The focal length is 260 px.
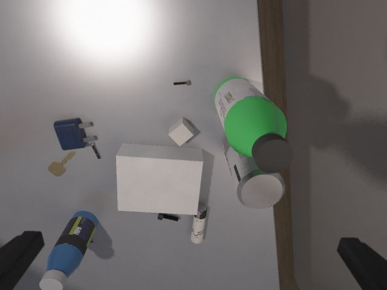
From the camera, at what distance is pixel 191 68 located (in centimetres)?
36.0

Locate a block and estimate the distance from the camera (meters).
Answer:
(181, 131), 0.369 meters

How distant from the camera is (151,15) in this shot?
33.2 centimetres

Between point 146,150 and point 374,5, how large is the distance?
0.617 metres

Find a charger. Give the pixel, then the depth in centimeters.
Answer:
[71,133], 37.6 centimeters

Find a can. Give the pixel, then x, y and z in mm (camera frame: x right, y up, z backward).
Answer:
(253, 180), at (63, -38, -279)

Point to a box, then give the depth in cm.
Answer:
(158, 179), 38.0 cm

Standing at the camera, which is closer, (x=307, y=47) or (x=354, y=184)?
(x=354, y=184)

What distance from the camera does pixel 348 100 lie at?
0.776 m

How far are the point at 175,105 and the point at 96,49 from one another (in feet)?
0.416

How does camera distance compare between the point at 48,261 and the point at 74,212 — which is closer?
the point at 48,261

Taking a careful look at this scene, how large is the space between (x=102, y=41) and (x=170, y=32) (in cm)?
9.0

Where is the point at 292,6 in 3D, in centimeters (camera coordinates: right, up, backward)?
(39.3, 55.0, -104.9)

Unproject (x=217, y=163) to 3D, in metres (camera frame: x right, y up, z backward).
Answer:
(0.038, -0.030, -0.422)

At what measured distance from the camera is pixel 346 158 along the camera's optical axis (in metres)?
0.845

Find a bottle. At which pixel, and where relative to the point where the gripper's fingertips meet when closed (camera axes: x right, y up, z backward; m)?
[253,124], offset (0.053, 0.054, -0.131)

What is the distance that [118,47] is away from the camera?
34.6cm

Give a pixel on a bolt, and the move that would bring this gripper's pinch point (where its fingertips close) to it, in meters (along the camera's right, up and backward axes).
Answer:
(182,82), offset (-0.014, 0.121, -0.264)

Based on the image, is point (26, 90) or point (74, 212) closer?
point (26, 90)

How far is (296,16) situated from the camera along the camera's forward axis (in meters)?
1.026

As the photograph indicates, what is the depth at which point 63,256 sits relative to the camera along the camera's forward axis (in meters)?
0.369

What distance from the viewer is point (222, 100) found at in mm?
311

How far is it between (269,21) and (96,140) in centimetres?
106.5
